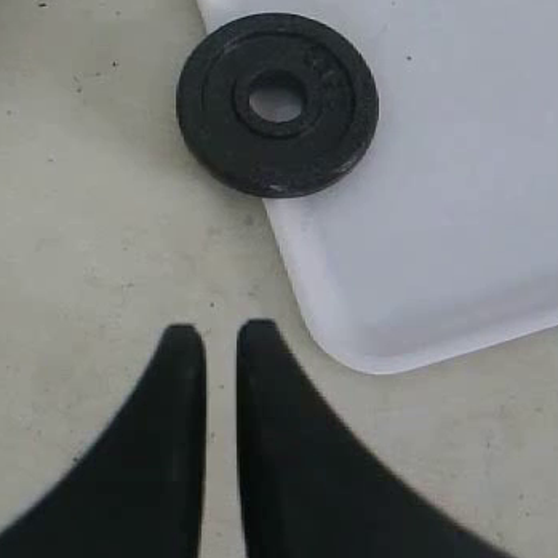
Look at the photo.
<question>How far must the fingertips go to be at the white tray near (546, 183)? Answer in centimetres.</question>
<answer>27.1</answer>
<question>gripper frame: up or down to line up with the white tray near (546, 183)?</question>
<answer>down</answer>
